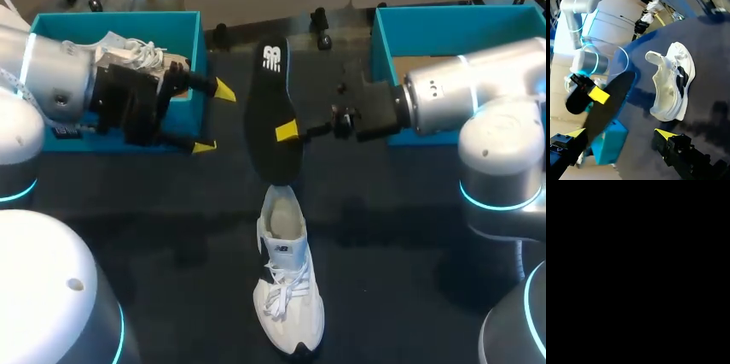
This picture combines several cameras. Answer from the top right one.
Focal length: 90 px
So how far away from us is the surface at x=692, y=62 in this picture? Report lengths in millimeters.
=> ~285 mm
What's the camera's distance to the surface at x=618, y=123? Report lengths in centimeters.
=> ~57.3 cm
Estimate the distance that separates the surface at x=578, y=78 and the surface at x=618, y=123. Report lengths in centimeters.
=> ~45.7 cm
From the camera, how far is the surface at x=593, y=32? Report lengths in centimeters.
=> ~168.9 cm
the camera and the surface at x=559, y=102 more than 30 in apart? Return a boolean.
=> True
